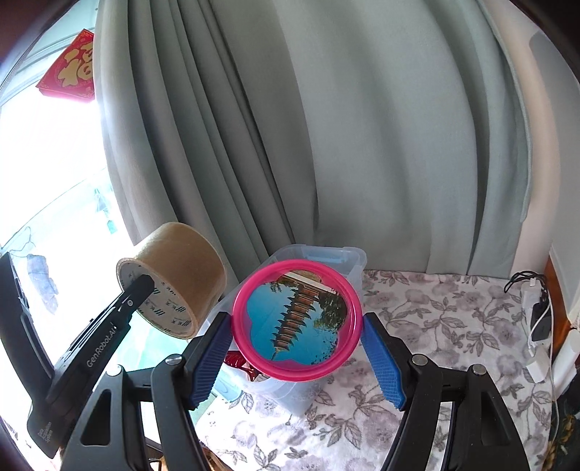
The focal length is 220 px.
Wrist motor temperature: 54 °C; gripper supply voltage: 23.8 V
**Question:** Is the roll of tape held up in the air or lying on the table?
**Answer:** The roll of tape is held up in the air.

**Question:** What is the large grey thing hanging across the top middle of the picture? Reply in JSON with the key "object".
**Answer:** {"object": "curtain"}

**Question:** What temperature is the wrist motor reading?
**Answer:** 54 °C

**Question:** In three-dimensional space, how far apart are the curtain at pixel (326, 145) and point (482, 228) in cm?
**Answer:** approx 36.8cm

**Question:** Let me check the distance from the floral tablecloth at pixel (453, 326) to point (335, 303). Use cm.
**Answer:** Just about 39.0cm.

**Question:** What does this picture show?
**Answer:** A black gripper holds a roll of brown tape near a clear plastic bin and a round pink-rimmed object, with a leaf-patterned tablecloth and a grey curtain behind.

